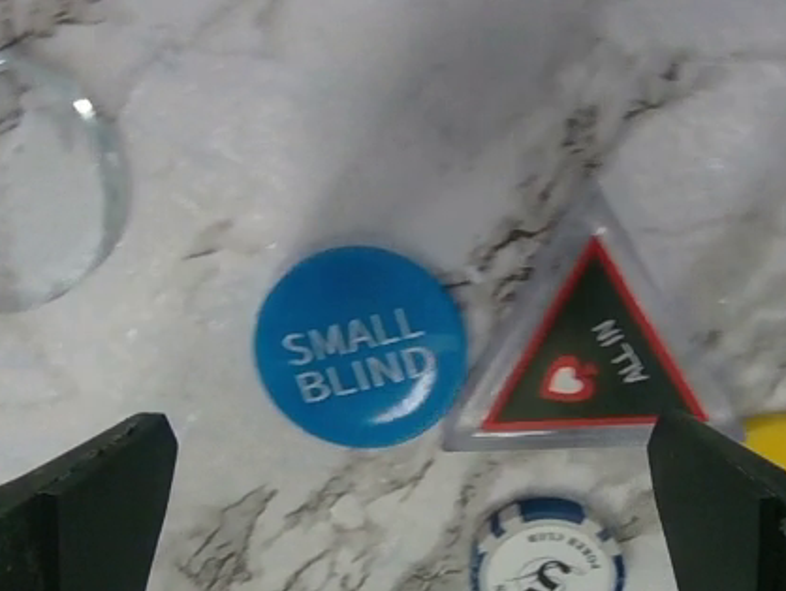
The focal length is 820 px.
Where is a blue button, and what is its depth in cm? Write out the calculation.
Location: (358, 324)
Edges: (254, 347), (465, 347)
Size in pixels = 465 - 254 = 211 px
Real size: about 4.9 cm
Distance = focal length * real size / size in pixels = 820 * 4.9 / 211 = 19.0 cm
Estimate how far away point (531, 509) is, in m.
0.206
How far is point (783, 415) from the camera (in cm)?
19.7
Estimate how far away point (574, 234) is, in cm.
18.2
